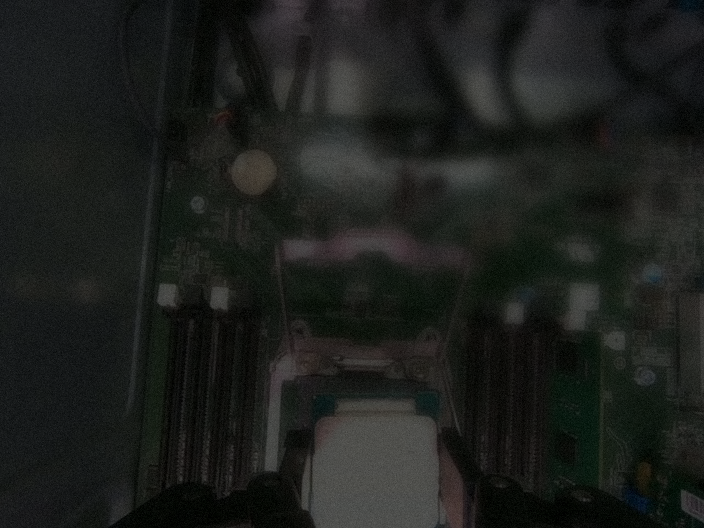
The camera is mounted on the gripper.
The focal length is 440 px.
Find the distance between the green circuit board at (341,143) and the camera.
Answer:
~19.2 centimeters
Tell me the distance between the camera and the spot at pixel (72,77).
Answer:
~12.9 centimeters
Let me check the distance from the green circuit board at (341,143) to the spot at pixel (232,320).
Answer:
~9.0 centimeters
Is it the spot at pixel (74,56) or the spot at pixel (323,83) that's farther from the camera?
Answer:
the spot at pixel (323,83)
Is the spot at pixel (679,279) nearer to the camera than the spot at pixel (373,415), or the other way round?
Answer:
the spot at pixel (373,415)
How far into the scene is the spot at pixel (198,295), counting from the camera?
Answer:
~16.8 centimeters
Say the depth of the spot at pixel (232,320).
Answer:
~18.1 centimeters
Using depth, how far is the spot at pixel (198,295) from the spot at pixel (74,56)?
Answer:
~8.7 centimeters
